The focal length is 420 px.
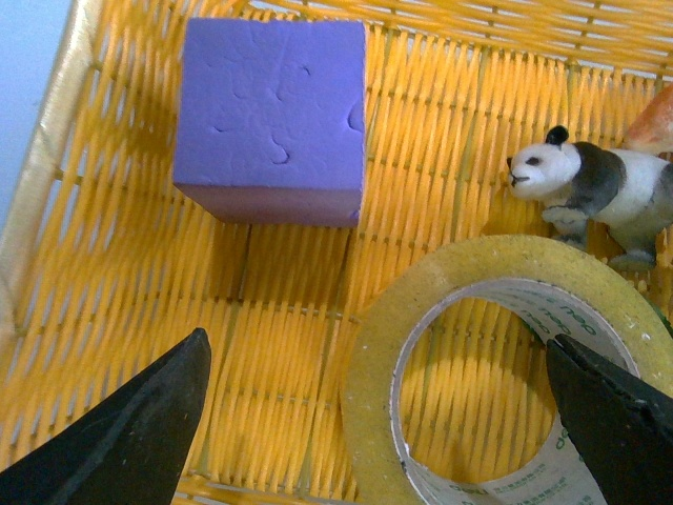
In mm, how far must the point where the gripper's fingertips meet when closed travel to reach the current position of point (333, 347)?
83

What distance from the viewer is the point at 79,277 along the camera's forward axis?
142 mm

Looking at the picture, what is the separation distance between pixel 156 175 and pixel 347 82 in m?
0.088

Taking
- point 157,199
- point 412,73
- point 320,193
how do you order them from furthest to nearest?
point 412,73, point 157,199, point 320,193

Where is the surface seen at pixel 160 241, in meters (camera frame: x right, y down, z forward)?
(-0.075, -0.007, 0.178)

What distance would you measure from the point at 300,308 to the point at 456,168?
9.6 centimetres

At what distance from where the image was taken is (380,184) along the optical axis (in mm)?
192

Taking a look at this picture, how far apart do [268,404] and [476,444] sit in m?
0.088

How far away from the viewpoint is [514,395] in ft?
0.582

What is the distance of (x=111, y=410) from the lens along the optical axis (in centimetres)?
7.1

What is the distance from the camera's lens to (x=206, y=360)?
3.93 inches

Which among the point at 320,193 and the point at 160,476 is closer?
the point at 160,476

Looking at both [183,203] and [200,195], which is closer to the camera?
[200,195]

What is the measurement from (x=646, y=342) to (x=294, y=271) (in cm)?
13.0

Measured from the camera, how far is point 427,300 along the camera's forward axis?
133 mm

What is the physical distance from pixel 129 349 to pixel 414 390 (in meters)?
0.120

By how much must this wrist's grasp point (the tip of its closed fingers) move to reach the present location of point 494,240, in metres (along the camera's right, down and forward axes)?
(0.043, -0.027, 0.035)

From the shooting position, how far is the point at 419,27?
19.9 centimetres

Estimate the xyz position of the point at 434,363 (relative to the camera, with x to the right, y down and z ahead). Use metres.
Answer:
(0.043, 0.046, 0.182)

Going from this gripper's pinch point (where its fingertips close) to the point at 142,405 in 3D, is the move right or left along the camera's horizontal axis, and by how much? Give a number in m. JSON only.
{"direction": "left", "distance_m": 0.043}

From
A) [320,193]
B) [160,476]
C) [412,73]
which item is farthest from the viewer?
[412,73]

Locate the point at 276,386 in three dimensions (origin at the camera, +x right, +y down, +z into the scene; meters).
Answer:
(-0.025, 0.054, 0.177)

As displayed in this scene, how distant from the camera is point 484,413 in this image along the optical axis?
175 millimetres

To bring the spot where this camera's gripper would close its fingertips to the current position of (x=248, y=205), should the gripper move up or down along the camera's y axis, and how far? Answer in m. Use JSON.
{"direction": "up", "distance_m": 0.040}

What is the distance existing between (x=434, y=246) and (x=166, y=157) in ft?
0.399

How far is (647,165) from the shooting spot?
0.539 ft
